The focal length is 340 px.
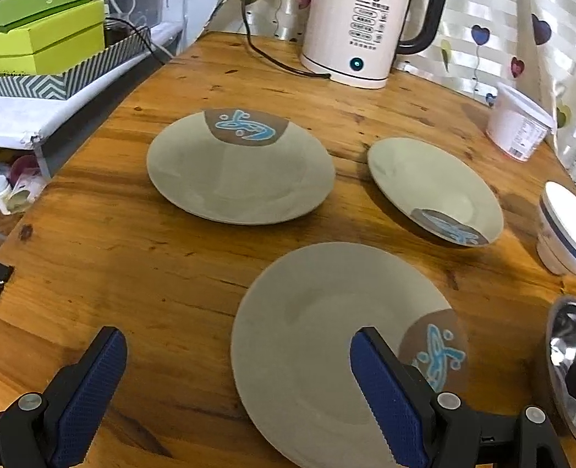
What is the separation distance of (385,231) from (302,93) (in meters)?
0.236

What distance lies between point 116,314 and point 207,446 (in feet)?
0.303

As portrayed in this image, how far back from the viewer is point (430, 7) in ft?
1.368

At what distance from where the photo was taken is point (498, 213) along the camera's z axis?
290 mm

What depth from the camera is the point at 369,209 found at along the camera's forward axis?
279 mm

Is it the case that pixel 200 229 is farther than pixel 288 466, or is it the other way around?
pixel 200 229

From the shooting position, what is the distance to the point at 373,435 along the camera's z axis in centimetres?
15.4

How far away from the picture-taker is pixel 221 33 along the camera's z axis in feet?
1.820

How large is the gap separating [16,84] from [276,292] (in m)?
0.433

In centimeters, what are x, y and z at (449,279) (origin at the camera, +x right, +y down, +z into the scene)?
(12.9, 3.4, 24.6)

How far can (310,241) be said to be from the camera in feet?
0.796

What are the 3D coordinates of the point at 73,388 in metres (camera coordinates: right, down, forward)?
(-0.053, 0.040, 0.066)

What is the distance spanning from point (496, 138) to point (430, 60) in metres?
0.235

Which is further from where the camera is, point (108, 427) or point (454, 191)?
point (454, 191)

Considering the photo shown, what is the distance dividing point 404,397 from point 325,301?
129mm

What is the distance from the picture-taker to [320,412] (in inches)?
6.31

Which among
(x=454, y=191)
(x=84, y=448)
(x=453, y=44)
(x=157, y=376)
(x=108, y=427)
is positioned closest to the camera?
(x=84, y=448)

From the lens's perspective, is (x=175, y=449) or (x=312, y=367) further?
(x=312, y=367)

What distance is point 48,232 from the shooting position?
20.1 cm

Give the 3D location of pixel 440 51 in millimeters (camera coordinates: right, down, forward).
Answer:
(325, -366, 568)

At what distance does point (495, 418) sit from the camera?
69 mm

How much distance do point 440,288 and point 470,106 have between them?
493 mm

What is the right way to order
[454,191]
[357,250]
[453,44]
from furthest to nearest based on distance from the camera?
[453,44] → [454,191] → [357,250]
